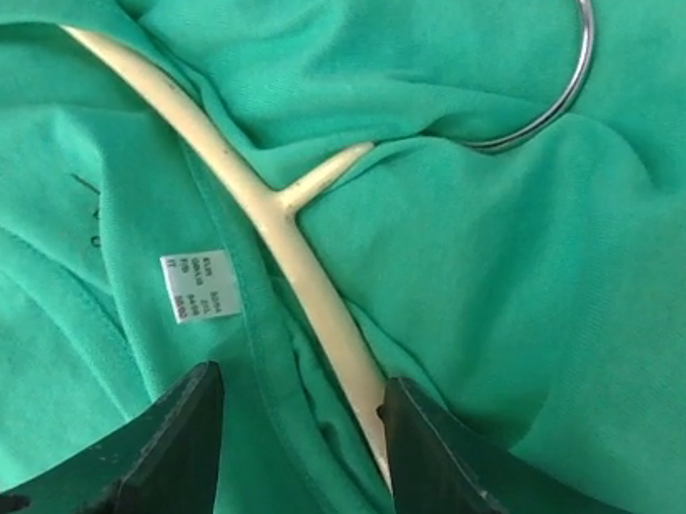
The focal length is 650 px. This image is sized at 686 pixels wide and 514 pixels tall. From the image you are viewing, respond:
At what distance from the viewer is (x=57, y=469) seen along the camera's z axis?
8.5 cm

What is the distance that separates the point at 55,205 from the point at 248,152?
4.6 centimetres

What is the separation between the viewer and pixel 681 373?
0.126 m

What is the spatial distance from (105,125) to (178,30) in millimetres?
27

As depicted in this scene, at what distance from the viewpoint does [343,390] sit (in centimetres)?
14.6

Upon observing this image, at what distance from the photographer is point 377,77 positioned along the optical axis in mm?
143

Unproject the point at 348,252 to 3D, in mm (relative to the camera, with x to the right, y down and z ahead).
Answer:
(1, -1, 146)

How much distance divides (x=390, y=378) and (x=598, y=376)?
0.042m

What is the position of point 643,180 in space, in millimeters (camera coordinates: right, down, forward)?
(59, -15, 133)

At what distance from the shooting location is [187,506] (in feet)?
0.347

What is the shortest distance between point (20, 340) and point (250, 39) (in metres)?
0.086

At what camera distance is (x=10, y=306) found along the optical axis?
147mm

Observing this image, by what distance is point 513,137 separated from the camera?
0.142 m

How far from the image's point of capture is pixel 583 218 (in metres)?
0.136

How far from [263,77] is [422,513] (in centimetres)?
9.7

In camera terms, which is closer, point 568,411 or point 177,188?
point 568,411

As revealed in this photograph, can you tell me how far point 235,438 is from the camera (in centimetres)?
14.3

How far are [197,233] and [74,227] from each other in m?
0.028

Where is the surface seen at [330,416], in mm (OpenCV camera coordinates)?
(-3, 37, 148)
